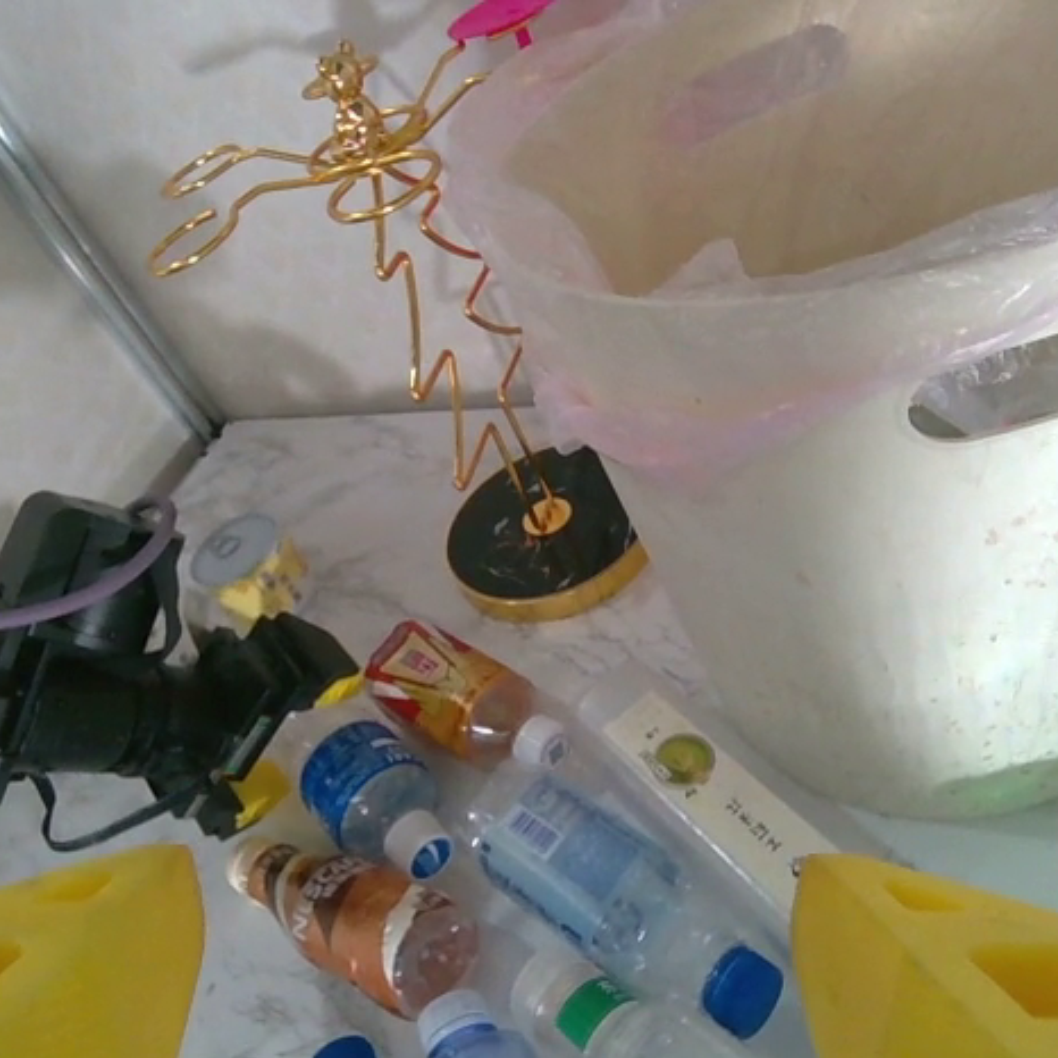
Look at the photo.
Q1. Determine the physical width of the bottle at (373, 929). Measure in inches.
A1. 2.1

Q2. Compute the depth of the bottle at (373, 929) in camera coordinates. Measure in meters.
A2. 0.407

